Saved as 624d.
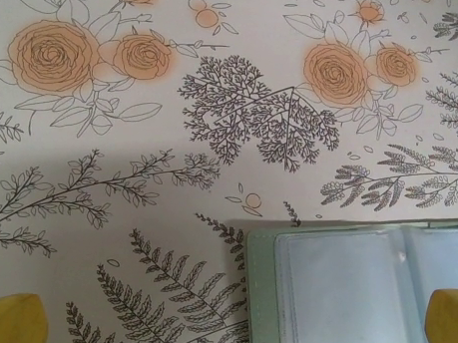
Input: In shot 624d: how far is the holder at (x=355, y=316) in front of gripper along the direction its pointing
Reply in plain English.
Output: 0.058 m along the approach axis.
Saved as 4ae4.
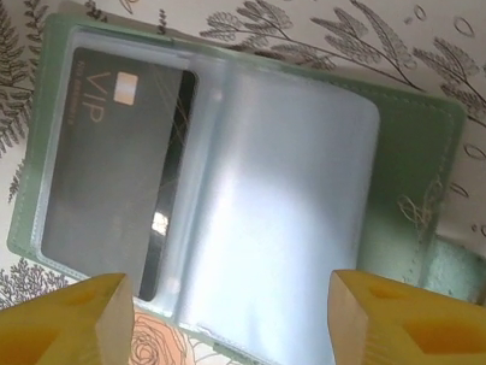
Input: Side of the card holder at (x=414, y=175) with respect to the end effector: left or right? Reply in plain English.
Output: Easy: right.
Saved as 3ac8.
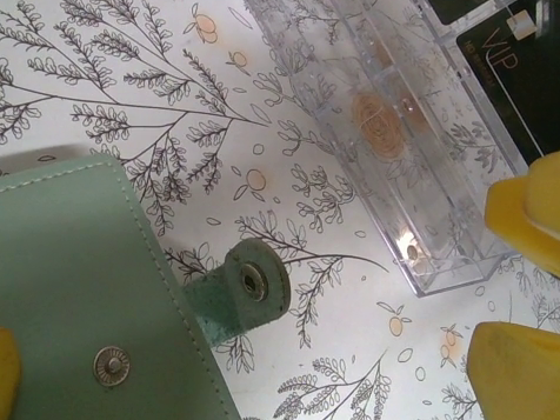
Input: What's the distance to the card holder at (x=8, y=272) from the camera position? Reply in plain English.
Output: 0.104 m, roughly.
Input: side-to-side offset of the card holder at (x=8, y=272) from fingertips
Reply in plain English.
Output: Roughly 0.053 m left.
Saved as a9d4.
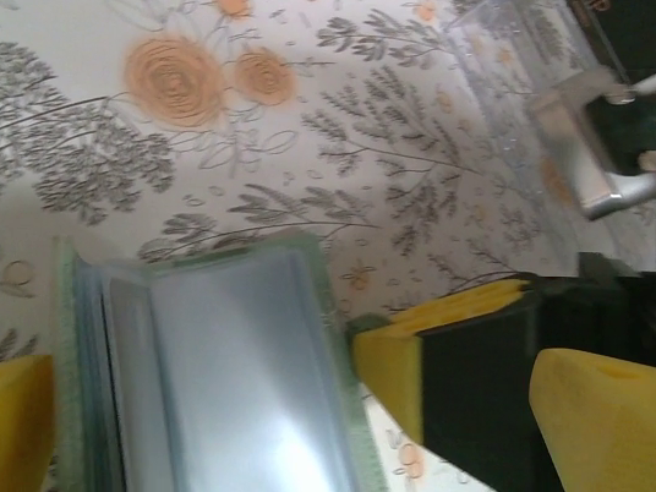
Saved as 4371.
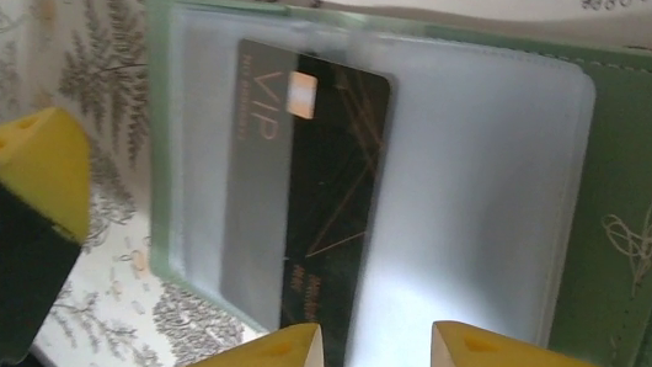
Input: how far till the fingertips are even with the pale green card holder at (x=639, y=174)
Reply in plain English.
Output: Approximately 0.012 m.
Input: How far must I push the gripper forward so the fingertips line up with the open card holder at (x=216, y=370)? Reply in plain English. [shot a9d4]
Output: The open card holder at (x=216, y=370): 0.043 m.
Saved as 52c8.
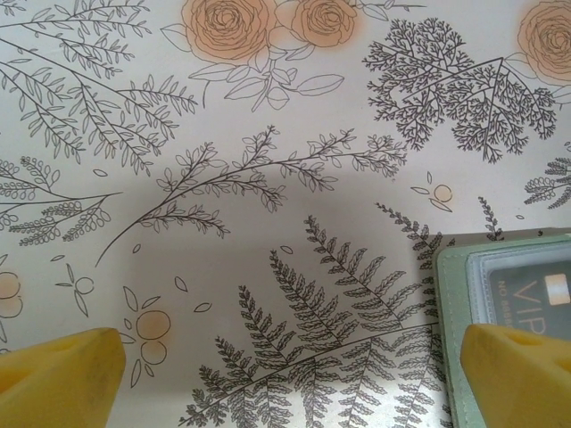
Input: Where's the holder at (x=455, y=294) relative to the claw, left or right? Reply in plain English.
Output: Easy: right.
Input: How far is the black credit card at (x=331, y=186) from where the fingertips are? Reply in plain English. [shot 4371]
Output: Around 0.045 m, I'd say.
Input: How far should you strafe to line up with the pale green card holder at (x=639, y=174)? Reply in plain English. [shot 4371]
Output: Just about 0.050 m right.
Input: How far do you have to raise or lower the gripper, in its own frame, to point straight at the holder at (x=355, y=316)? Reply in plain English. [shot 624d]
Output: Nudge it 0.065 m down.
